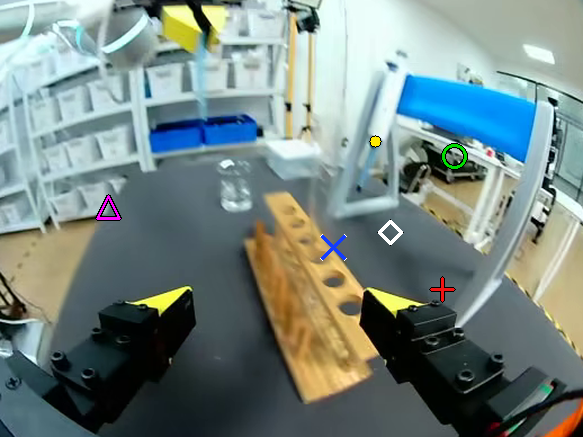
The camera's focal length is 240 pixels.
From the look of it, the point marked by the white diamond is 40 cm from the camera.
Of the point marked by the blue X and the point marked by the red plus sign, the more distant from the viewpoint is the point marked by the blue X.
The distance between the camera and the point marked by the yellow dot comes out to 32 cm.
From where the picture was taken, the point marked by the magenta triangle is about 44 cm away.
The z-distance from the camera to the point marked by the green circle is 249 cm.
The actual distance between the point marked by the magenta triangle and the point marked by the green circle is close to 337 cm.
